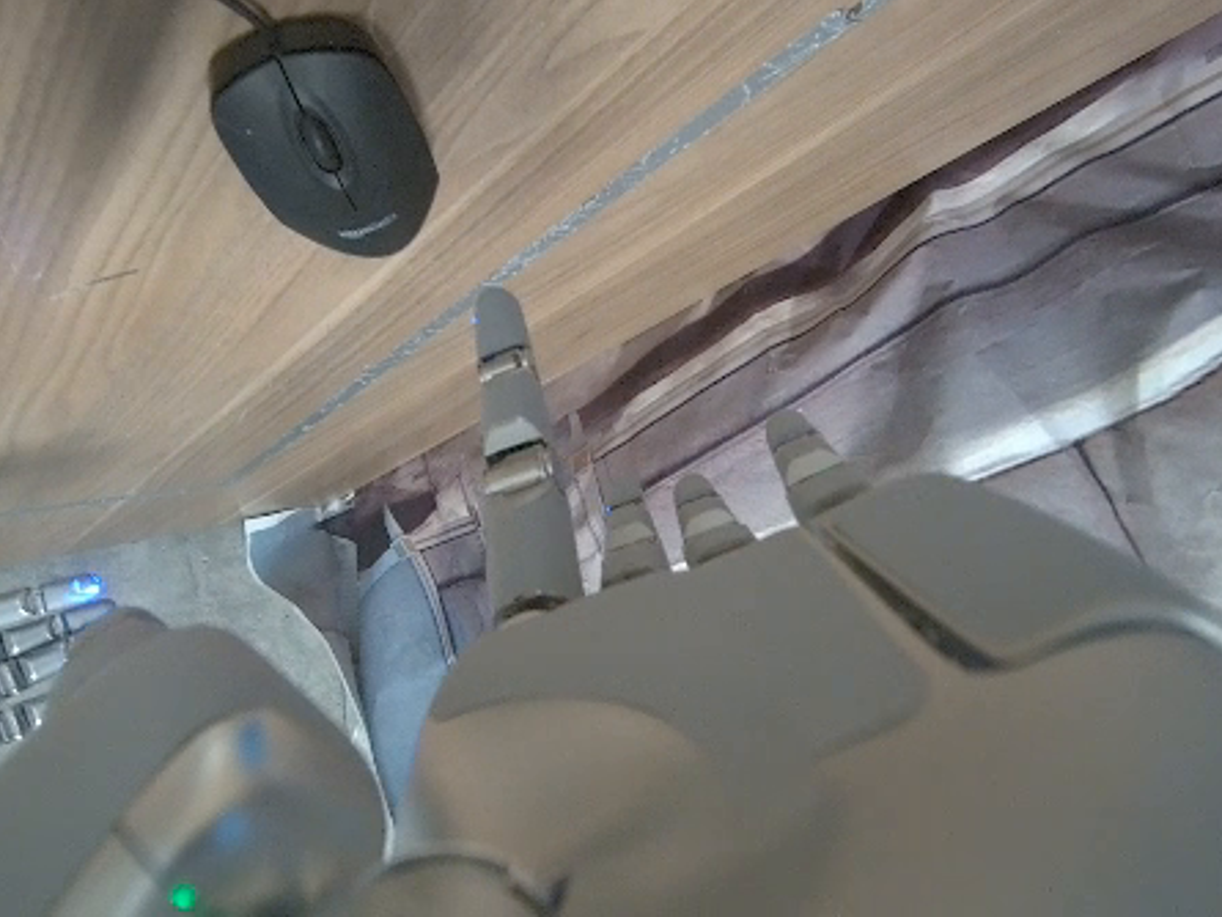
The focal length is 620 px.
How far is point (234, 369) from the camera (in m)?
0.382
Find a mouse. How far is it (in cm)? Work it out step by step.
Location: (311, 111)
Edges: (263, 30), (391, 255)
Size in pixels = sqrt((391 - 263)**2 + (255 - 30)**2) = 259 px
Physical size ~ 8.2 cm
Depth = focal length * physical size / size in pixels = 620 * 8.2 / 259 = 19.6 cm
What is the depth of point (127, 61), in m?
0.170
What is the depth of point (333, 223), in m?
0.217
